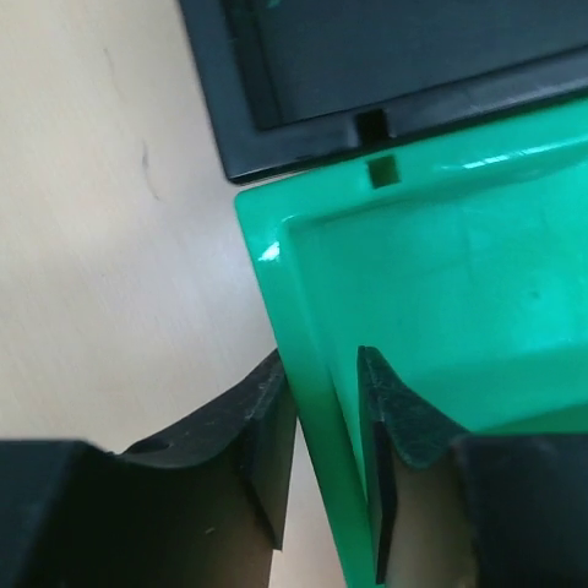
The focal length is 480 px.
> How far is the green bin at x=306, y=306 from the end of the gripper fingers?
Roughly 3.5 cm.
